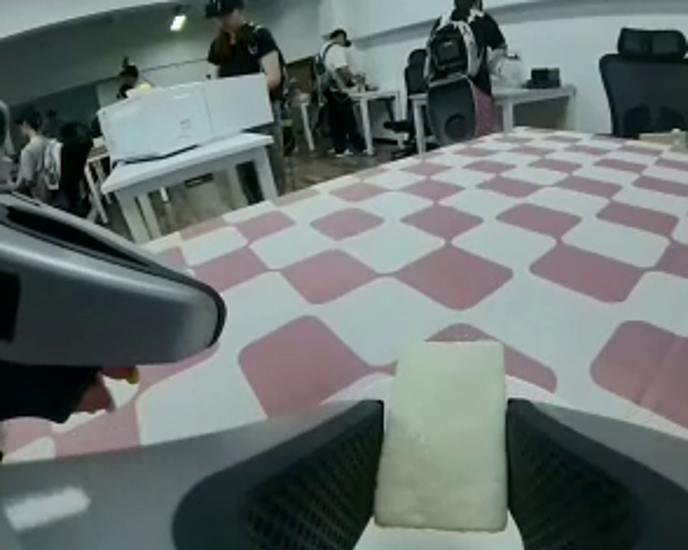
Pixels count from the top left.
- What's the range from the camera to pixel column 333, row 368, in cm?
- roughly 22.3 centimetres
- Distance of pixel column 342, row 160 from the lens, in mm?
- roughly 4252 millimetres
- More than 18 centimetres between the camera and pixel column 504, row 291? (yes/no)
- yes
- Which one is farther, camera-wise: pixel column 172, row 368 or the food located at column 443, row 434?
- pixel column 172, row 368
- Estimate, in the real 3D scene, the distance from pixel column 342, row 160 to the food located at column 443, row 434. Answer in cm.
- roughly 439.7 centimetres
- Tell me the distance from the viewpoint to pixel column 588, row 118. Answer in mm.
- roughly 2141 millimetres
